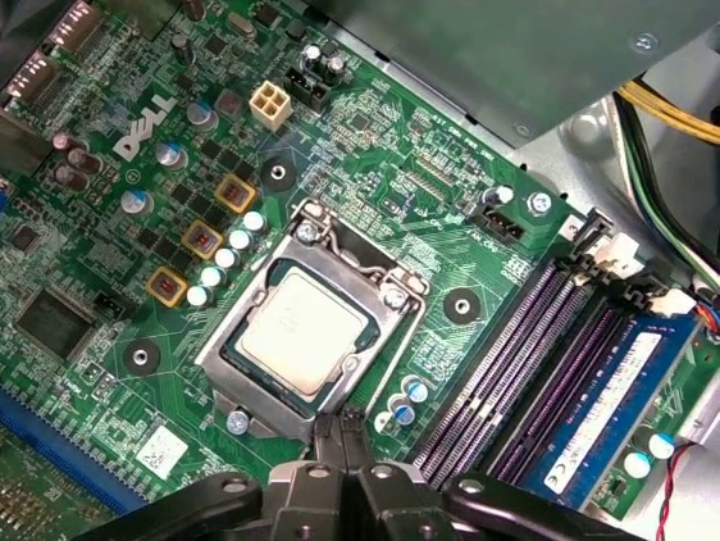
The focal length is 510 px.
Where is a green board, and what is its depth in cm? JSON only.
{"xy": [391, 163], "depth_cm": 17.2}
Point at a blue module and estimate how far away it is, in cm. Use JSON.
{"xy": [593, 435], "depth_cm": 14.2}
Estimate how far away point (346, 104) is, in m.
0.174
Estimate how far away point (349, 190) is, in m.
0.171
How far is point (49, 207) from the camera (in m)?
0.169
